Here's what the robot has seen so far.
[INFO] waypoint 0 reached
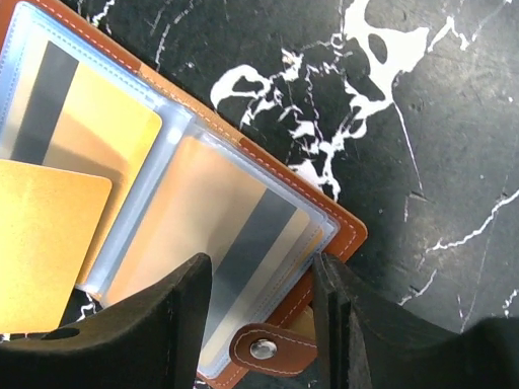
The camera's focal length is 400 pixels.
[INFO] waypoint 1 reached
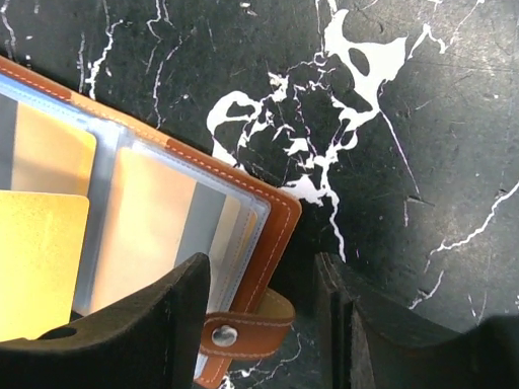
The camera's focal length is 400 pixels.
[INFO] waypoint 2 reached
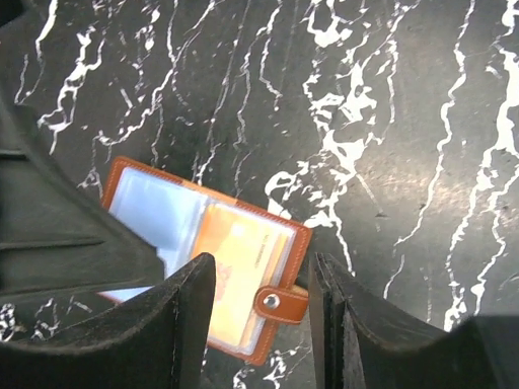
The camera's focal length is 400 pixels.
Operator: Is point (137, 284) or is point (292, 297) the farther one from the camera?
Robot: point (292, 297)
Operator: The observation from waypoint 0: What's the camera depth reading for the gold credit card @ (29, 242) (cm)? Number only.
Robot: 14.2
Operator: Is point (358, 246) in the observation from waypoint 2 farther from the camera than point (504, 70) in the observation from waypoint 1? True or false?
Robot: true
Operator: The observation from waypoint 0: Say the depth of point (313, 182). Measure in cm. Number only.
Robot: 14.5
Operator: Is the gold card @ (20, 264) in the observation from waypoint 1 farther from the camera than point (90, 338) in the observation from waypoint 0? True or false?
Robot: true
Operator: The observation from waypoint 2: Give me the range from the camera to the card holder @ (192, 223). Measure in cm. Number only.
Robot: 28.6
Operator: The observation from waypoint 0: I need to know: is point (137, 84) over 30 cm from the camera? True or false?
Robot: false
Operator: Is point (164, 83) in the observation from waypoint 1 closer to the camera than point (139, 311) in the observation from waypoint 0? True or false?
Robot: false
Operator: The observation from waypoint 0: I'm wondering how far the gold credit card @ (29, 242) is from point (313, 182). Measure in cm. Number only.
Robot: 10.3
